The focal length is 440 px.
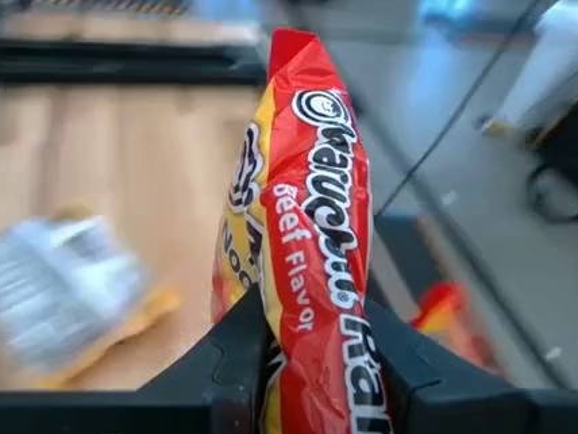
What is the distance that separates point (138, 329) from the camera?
0.290 m

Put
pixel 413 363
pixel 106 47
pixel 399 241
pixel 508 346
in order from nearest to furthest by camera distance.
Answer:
pixel 413 363 < pixel 399 241 < pixel 106 47 < pixel 508 346

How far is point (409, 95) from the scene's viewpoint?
236.4cm

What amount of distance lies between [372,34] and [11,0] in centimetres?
258.7

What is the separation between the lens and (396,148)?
2.004 metres

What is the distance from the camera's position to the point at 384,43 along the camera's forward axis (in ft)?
9.043

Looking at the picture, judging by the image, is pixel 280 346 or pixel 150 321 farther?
pixel 150 321

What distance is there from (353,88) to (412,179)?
70.2 cm

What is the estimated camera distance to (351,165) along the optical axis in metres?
0.102

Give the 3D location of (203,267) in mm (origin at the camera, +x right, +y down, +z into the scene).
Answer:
(-69, 40, 351)

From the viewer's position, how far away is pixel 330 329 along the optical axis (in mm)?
76

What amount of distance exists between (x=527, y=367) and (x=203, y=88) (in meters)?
1.284

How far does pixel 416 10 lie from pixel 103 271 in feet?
11.625

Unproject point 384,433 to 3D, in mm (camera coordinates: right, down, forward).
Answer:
(15, 34, 69)

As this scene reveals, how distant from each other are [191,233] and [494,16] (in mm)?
3916

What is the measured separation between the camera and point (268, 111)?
0.371 ft

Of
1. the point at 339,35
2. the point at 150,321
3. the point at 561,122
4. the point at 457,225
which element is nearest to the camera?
the point at 150,321

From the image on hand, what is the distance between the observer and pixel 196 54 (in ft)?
1.805

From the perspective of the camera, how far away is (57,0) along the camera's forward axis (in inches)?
23.62

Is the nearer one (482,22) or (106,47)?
(106,47)

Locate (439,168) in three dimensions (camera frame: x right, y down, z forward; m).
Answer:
(0.647, -0.210, 1.941)

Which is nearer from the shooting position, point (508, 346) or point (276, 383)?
point (276, 383)

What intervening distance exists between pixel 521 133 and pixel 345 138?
2.477 metres
